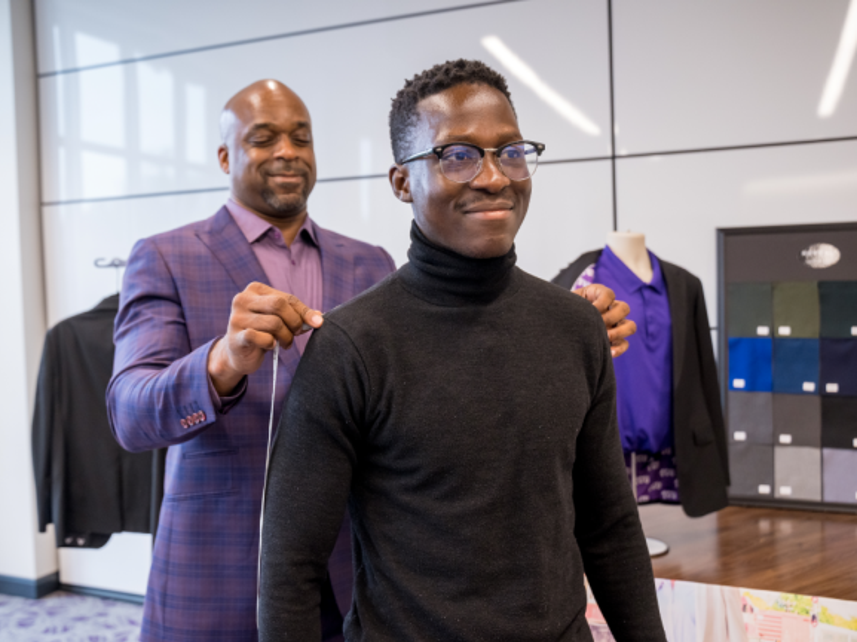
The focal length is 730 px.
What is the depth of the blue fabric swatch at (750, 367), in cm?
249.4
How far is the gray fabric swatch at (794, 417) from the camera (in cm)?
243.9
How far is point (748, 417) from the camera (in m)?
2.486
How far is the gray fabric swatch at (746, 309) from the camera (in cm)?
250.2
